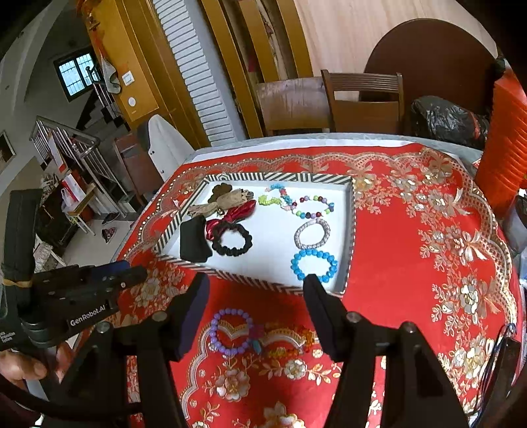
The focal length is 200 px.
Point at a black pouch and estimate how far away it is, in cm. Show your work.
Position in the image: (194, 242)
Edge pixels: (179, 243), (205, 238)
Span in the image = √((205 - 179)² + (243 - 238)²) = 26 px
Actual span ≈ 4.7 cm
Depth = focal length × actual span / span in the image = 200 × 4.7 / 26 = 36.2 cm
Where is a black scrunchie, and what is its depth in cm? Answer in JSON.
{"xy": [232, 242], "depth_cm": 35.3}
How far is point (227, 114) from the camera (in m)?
1.051
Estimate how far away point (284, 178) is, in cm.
39.9
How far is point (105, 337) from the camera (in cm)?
5.3
